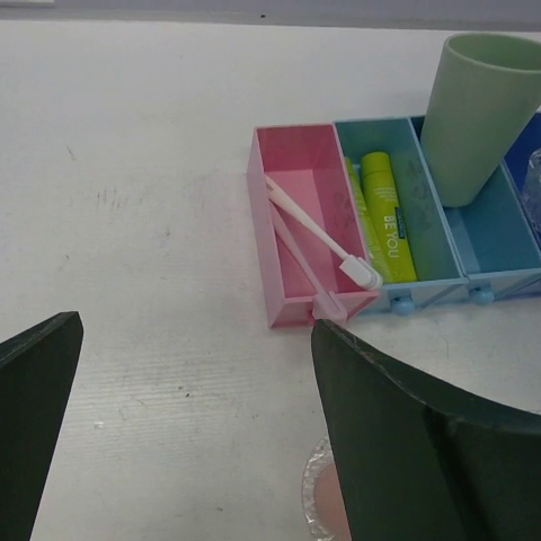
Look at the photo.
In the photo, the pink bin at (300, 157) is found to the right of the gripper.
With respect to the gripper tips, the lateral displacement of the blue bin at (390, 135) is 17.3 cm right.
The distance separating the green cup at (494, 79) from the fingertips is 31.0 cm.
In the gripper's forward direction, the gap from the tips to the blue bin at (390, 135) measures 29.0 cm.
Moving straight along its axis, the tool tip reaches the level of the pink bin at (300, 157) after 28.5 cm.
